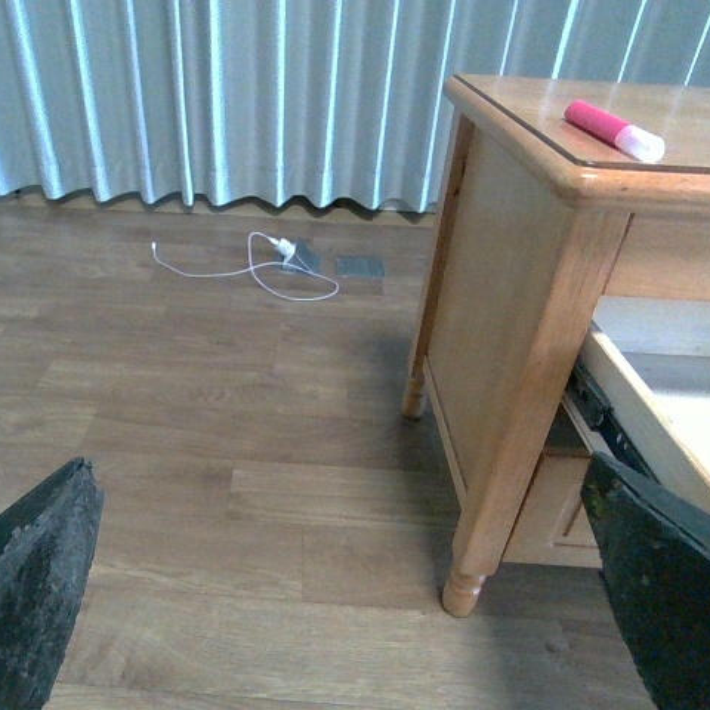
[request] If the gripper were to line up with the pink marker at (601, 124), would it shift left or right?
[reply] right
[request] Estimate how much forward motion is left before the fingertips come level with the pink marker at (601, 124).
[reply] 369mm
